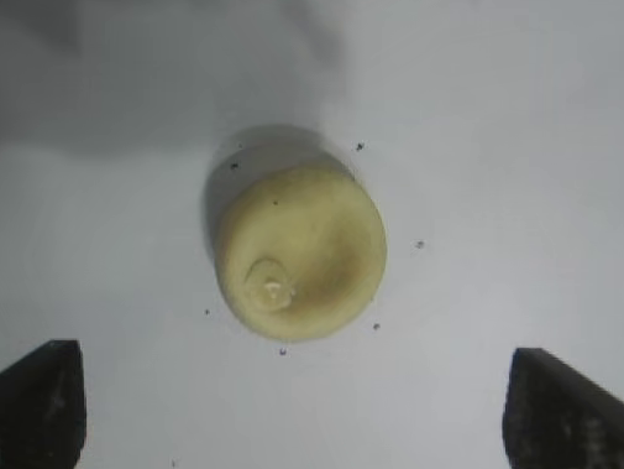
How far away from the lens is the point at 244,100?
21.2 centimetres

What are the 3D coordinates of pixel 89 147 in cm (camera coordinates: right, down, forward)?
(-7.4, -2.9, 20.9)

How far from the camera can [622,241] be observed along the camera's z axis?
0.721ft

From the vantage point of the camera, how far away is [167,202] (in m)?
0.215

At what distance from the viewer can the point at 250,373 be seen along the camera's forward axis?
0.729 feet

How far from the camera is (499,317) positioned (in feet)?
0.732

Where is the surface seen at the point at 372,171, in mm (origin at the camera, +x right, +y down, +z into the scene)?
(21, -22, 218)

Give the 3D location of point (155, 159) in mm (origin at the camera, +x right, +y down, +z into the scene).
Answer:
(-53, -26, 213)

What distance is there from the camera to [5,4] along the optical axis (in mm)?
200

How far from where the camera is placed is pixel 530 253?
0.220 m

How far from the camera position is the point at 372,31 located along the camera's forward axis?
20.8 centimetres

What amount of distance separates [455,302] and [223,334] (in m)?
0.081

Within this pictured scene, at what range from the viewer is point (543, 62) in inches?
8.29

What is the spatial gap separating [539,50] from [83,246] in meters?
0.165

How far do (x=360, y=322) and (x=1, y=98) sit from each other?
0.460 feet

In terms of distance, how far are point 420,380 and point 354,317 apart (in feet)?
0.154

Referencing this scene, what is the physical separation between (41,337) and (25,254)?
0.029m

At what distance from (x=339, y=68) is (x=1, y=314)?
141 mm
